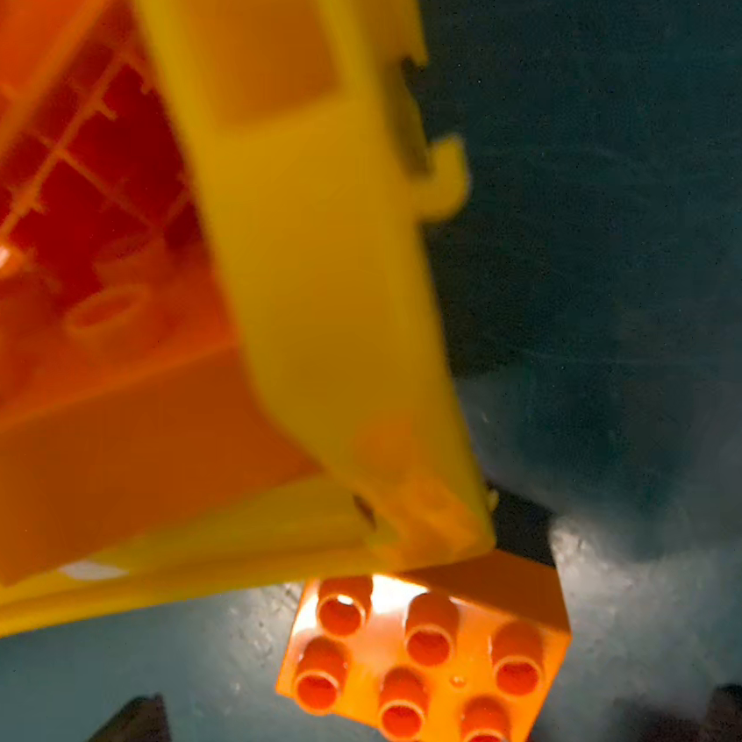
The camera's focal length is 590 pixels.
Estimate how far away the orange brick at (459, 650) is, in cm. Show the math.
True size ~ 4.6 cm
Edges: (302, 598), (552, 681)
Apparent size = sqrt((552 - 302)**2 + (681 - 598)**2) = 263 px
Distance from the camera = focal length * true size / apparent size = 590 * 4.6 / 263 = 10.3 cm
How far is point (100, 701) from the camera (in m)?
0.141
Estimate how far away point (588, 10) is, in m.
0.093
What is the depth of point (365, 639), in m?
0.108
